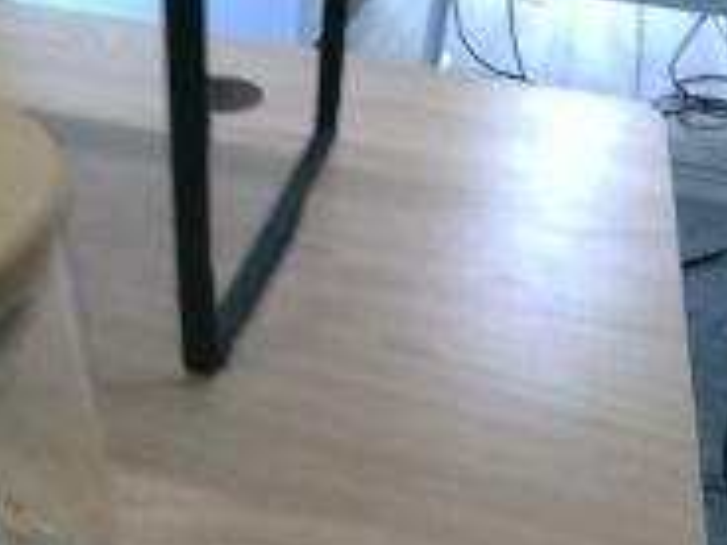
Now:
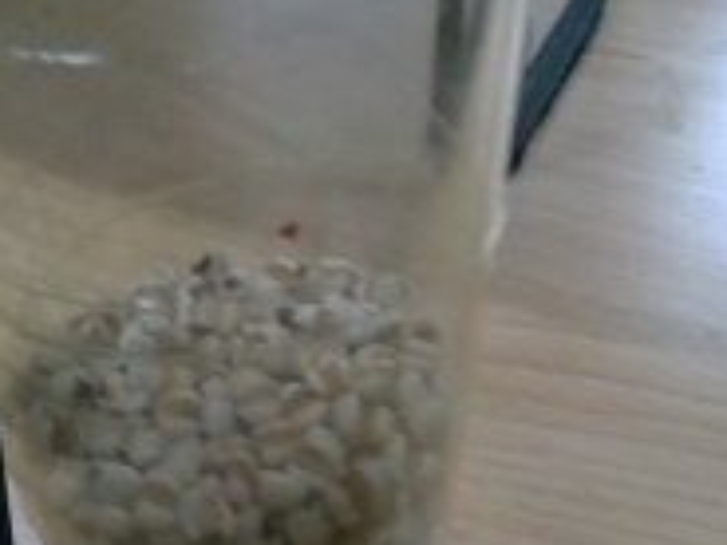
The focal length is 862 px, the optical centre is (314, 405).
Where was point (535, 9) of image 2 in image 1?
[251, 207]
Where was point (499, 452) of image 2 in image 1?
out of view
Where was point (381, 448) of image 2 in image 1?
out of view
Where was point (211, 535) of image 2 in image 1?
out of view
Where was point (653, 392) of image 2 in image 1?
out of view
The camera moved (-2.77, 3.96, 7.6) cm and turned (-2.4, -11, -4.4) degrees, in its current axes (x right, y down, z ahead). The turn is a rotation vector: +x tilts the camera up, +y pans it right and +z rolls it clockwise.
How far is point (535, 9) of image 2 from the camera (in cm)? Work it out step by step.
Same point in image 1: (251, 207)
Lens distortion: small
With the camera's turn undone = (251, 207) rotated by (2.4, 11, 4.4) degrees = (434, 169)
Disparity in y = 169 - 9 = 160 px
Pixels from centre = 169 - 405 = -236 px
Depth = (focal length × move down - pixels from centre × move ahead) / disparity = (862 × 3.96 - (-236) × 7.6) / 160 = (3413.52 - (-1793.6)) / 160 = 5207.12 / 160 = 32.5 cm
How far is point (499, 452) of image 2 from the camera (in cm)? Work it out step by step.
Same point in image 1: out of view, so can't triangulate
Estimated depth ≈ 17.7 cm
